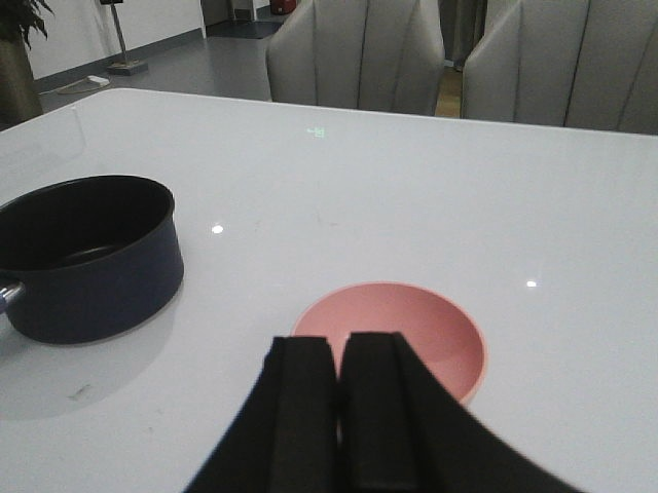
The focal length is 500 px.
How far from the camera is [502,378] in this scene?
1.287 ft

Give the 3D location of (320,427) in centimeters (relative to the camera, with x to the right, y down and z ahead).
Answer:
(-0.1, 3.0, 8.0)

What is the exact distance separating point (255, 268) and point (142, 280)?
0.399 ft

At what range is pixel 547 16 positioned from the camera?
114.9 cm

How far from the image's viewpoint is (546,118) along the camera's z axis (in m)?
1.21

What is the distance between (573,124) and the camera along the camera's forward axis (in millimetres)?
1200

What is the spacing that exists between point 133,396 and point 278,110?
0.67m

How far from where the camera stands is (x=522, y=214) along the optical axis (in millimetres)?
597

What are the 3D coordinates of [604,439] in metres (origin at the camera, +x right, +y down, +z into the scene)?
(0.188, 0.138, 0.345)

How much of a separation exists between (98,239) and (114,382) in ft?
0.68

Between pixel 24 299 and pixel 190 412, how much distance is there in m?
0.16

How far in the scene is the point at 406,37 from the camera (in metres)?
1.27

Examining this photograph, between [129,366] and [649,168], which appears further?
[649,168]

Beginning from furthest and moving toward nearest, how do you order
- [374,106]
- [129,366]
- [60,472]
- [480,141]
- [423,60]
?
[374,106], [423,60], [480,141], [129,366], [60,472]

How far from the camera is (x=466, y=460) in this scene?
0.07m

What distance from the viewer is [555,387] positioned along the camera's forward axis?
383 millimetres

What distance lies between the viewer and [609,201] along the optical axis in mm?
611

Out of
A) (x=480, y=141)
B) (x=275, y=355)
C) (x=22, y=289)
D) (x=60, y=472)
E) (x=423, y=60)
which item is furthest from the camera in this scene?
(x=423, y=60)

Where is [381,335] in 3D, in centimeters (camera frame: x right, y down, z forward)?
(1.2, 2.2, 10.9)

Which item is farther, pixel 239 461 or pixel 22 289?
pixel 22 289

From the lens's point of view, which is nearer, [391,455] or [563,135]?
[391,455]

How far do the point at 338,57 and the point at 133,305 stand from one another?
110.3cm

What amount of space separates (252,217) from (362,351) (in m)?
0.52
